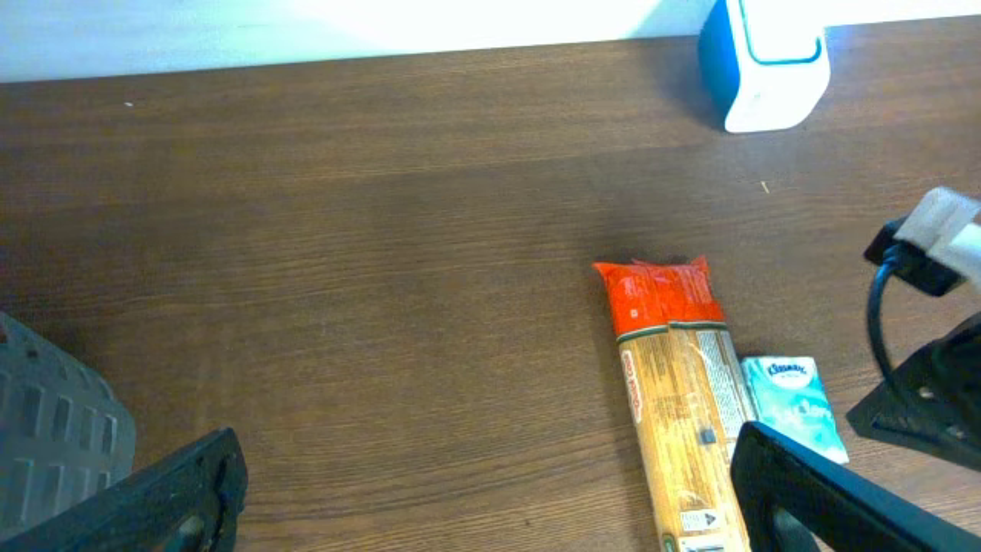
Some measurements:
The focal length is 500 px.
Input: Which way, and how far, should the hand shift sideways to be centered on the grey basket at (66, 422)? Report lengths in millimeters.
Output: left 223
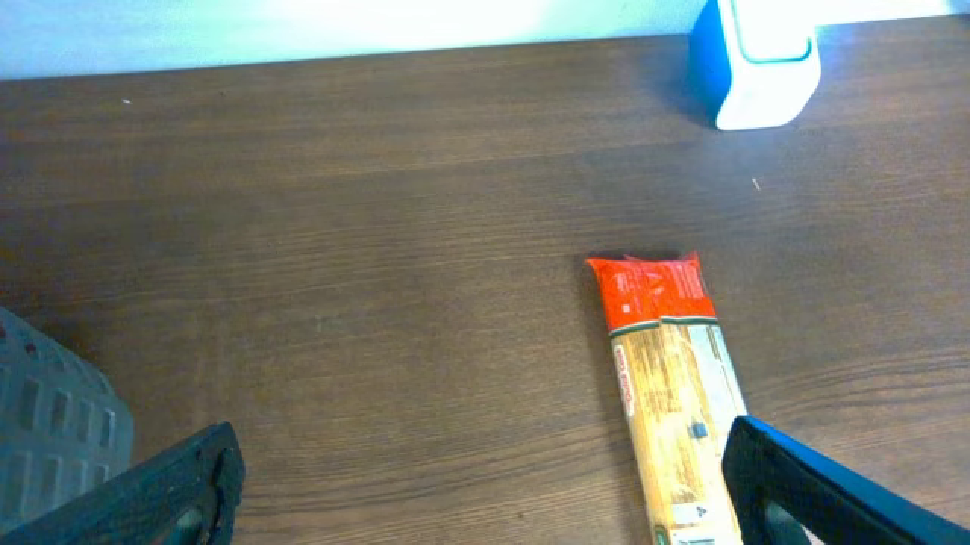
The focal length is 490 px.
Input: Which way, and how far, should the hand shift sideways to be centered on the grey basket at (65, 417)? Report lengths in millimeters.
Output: left 224
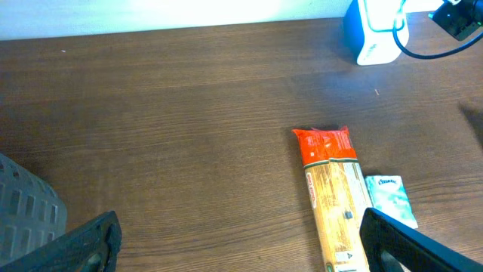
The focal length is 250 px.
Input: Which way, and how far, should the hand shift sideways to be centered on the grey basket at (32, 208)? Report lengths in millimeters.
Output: left 223
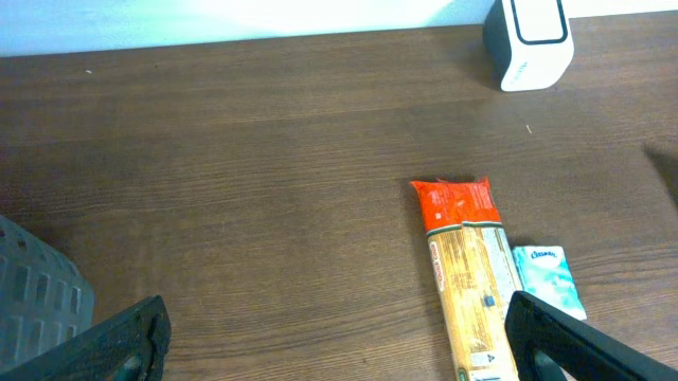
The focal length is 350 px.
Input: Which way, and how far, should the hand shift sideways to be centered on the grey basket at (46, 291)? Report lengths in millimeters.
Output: left 223
